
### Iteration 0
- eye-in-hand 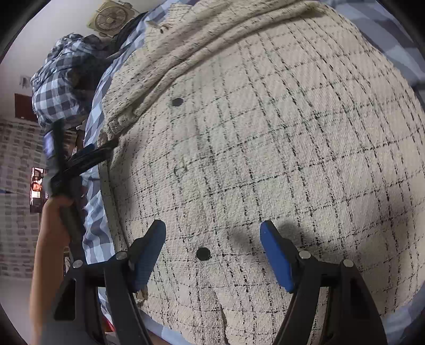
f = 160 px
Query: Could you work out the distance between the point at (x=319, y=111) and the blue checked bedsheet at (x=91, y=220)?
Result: Approx. 381 millimeters
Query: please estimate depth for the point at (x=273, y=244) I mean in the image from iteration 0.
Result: Approx. 84 millimeters

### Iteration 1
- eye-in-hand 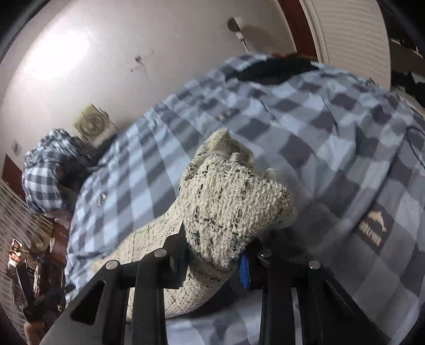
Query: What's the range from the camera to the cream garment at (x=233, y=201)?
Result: Approx. 88 millimeters
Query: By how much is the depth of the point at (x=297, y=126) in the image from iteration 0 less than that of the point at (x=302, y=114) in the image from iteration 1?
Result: 289 millimeters
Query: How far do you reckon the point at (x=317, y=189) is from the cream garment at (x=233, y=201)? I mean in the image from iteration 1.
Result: Approx. 254 millimeters
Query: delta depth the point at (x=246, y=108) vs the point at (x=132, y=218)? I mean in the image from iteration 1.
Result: Approx. 68 millimeters
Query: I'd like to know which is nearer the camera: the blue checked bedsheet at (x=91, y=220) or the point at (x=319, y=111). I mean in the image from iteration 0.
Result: The point at (x=319, y=111)
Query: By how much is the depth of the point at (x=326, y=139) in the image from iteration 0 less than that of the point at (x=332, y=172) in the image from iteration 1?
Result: 173 millimeters
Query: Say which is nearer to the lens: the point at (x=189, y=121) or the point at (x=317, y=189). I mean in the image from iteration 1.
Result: The point at (x=317, y=189)
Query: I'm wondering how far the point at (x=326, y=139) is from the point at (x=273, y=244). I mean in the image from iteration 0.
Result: Approx. 75 millimeters
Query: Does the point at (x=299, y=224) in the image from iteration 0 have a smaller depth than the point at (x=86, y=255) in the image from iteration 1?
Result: Yes
